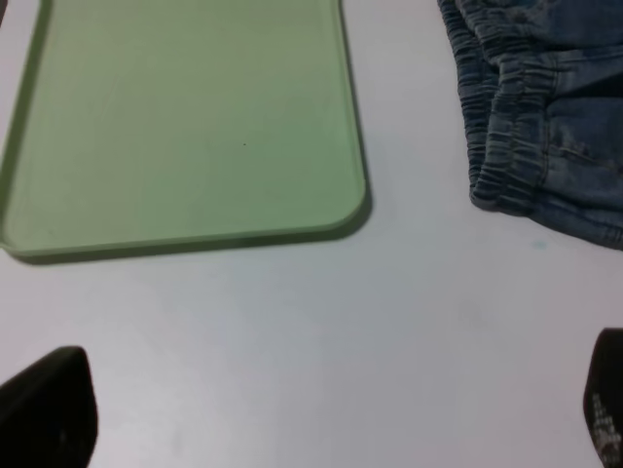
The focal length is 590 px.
Question: distance camera the spot at (520, 440)
Answer: 32.5 cm.

Question: the depth at the spot at (485, 384)?
Answer: 34.1 cm.

Question: What is the distance between the camera and the spot at (502, 84)?
Answer: 40.7 cm.

